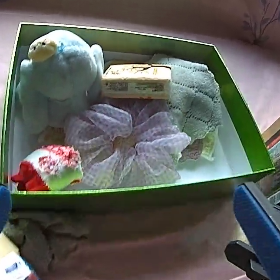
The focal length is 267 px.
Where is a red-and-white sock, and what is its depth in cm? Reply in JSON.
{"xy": [48, 166], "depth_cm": 19.4}
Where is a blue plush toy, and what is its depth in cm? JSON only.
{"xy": [59, 77], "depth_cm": 23.8}
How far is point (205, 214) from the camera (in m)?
0.275
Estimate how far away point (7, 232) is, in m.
0.177
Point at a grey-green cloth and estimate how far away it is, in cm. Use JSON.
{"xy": [196, 97], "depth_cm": 31.2}
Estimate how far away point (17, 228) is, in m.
0.182
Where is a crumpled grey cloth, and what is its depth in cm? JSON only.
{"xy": [42, 238], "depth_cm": 19.0}
